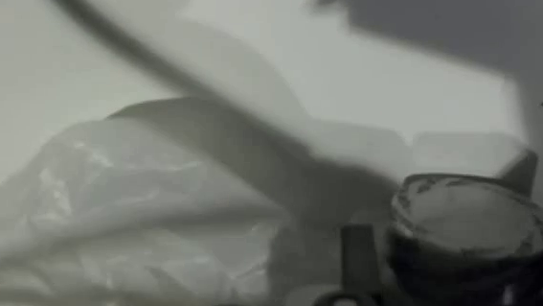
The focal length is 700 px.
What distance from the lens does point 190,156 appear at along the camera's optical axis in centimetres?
17.0

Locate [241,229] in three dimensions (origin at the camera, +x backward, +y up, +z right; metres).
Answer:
(-0.172, -0.019, -0.007)

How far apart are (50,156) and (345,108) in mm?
73

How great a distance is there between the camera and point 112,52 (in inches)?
6.98

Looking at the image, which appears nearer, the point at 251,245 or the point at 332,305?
the point at 332,305

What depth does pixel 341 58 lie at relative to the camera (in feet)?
0.567

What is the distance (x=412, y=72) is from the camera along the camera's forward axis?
0.567ft

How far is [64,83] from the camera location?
18.2 centimetres

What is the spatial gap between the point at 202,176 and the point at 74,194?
0.099 feet

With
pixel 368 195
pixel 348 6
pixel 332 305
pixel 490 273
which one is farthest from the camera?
pixel 368 195

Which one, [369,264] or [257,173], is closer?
[369,264]

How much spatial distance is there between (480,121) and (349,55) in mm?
38

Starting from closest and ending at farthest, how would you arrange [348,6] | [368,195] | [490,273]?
[490,273]
[348,6]
[368,195]

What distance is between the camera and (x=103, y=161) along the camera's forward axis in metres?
0.170

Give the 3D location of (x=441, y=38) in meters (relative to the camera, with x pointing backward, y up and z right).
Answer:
(-0.169, 0.028, 0.042)

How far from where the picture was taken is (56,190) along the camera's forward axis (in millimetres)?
171

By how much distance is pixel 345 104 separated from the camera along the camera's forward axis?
0.178m

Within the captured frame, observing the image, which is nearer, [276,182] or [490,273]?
[490,273]

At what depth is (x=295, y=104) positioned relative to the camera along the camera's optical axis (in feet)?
0.586

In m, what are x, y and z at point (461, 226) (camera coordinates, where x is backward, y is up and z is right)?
(-0.157, -0.017, 0.044)

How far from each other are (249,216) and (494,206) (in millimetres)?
60

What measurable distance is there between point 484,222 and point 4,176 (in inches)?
4.92

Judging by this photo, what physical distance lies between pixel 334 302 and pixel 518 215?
6.2 centimetres
